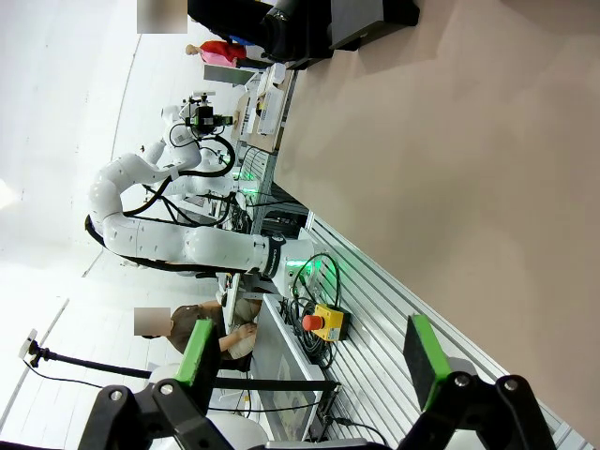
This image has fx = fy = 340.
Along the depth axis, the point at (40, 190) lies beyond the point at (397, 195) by 334.1 cm.
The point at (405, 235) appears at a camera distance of 43.1 cm.
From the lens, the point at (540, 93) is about 24.4 cm away.
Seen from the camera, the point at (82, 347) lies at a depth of 266.6 cm.
